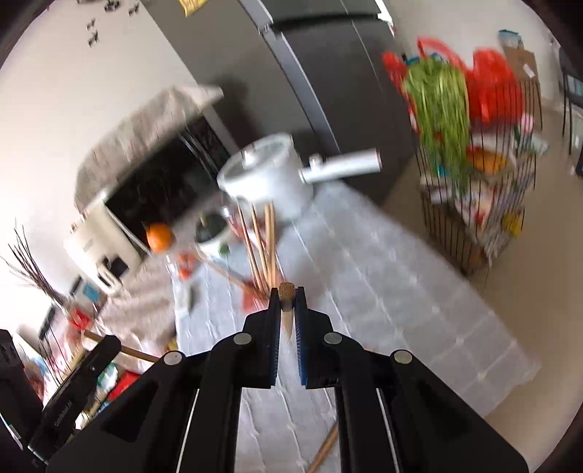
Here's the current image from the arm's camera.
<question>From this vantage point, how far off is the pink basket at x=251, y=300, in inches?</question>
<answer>I'd estimate 15.1 in.</answer>
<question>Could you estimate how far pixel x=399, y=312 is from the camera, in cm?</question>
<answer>Depth: 32.3 cm.</answer>
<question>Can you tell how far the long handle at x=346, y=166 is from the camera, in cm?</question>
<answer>Its depth is about 50.3 cm.</answer>
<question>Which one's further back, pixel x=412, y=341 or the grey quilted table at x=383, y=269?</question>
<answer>The grey quilted table at x=383, y=269.</answer>
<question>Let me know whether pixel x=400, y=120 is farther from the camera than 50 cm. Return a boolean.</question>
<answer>true</answer>
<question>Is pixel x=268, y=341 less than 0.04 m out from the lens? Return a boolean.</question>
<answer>false</answer>
